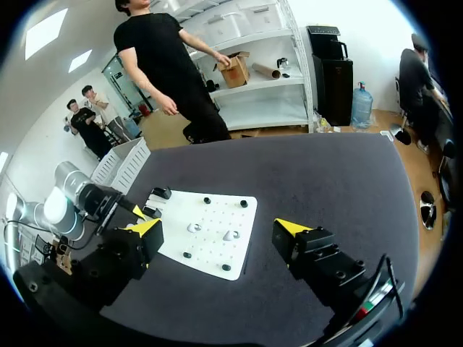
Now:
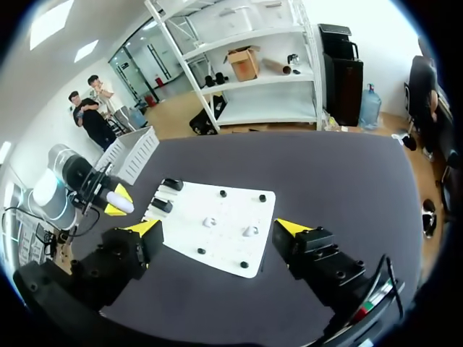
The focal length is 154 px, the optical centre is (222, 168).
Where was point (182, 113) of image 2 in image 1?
[176, 122]
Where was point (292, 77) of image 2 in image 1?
[282, 81]
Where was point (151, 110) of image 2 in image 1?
[145, 119]
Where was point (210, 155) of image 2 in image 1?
[196, 164]
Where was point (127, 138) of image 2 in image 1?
[121, 149]
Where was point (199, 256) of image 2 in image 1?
[185, 260]
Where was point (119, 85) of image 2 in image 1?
[112, 95]
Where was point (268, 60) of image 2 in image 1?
[257, 65]
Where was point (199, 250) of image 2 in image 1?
[185, 254]
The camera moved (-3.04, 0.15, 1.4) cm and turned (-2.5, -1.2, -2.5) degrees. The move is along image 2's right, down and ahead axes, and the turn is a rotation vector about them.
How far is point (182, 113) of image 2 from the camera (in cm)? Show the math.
Match in image 1: (176, 122)
Lens distortion: small
Corrected for the turn = (176, 122) rotated by (2.5, 1.2, 2.5) degrees = (181, 113)
Disparity in x = 181 - 182 = -1 px, too small to triangulate
Estimated depth ~ 257.1 cm
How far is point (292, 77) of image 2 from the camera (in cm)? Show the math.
Match in image 1: (282, 81)
Lens distortion: too large to triangulate
Estimated depth ~ 97.0 cm
